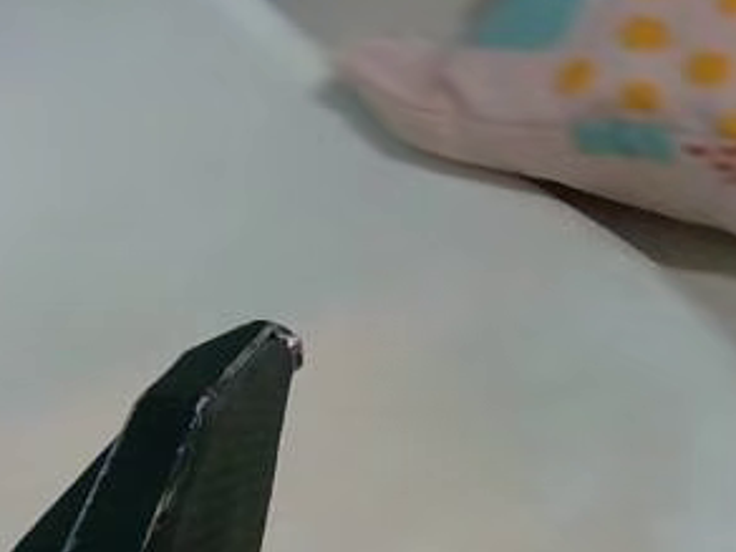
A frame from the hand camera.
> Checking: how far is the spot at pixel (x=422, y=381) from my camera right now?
Somewhere near 0.345 meters.
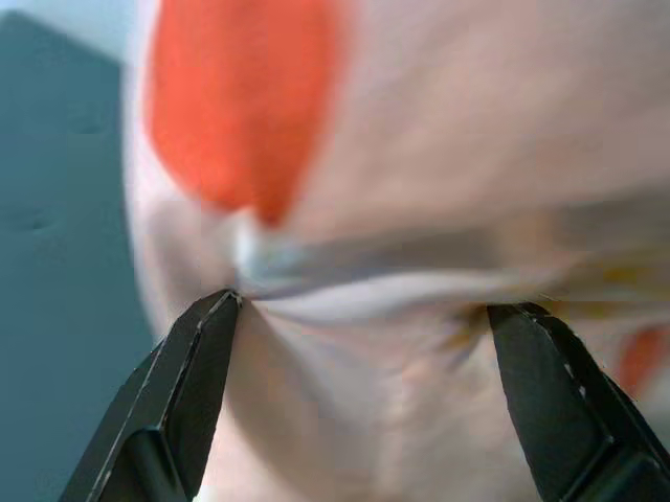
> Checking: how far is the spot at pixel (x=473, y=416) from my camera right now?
Somewhere near 0.113 meters.
